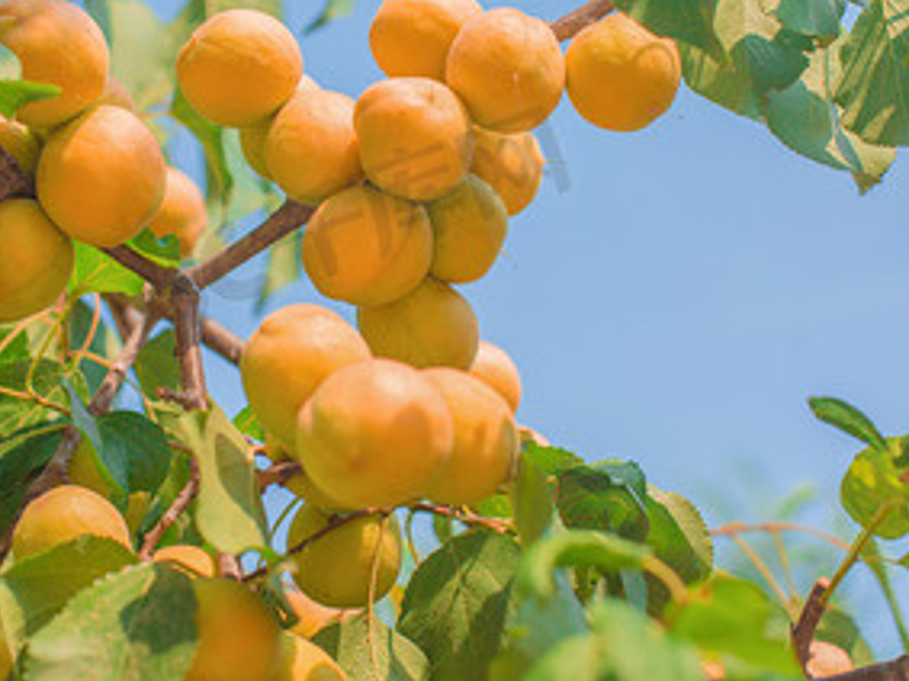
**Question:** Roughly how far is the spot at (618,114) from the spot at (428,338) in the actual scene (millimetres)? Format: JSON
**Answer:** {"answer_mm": 110}

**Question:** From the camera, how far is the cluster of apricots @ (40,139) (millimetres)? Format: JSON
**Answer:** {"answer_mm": 752}

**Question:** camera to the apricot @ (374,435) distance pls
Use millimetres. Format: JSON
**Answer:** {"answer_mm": 603}

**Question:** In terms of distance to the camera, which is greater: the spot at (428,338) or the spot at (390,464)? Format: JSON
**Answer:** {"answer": "spot at (428,338)"}

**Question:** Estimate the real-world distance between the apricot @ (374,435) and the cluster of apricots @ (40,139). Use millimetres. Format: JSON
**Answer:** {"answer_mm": 212}

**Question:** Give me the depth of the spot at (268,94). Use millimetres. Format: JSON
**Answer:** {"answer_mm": 742}

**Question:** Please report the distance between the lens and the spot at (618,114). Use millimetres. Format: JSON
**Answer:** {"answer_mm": 736}

